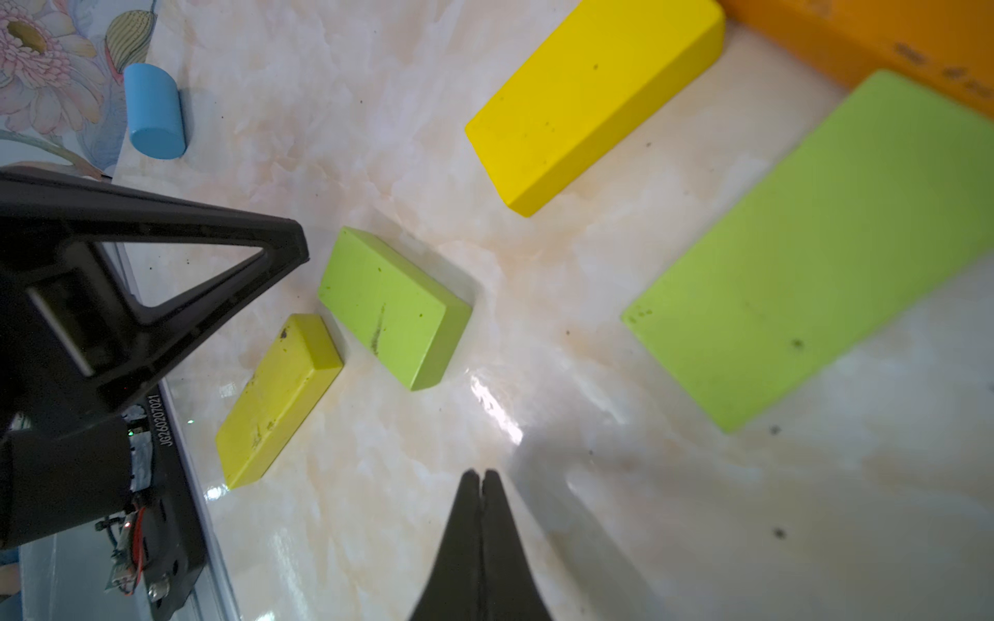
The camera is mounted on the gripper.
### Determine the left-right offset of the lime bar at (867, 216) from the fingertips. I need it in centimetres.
6.6 cm right

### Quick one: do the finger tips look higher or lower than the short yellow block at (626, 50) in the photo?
lower

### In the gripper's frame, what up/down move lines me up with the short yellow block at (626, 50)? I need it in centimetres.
10.1 cm up

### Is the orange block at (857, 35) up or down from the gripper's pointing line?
up

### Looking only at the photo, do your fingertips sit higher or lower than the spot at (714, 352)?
lower

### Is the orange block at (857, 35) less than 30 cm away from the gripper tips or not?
yep

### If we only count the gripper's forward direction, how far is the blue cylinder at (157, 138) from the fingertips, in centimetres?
19.9 cm

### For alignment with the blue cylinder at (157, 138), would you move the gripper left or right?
left

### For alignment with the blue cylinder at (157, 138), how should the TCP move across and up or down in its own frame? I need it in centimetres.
23.3 cm left, 7.4 cm up

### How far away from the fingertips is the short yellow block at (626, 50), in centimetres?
11.2 cm

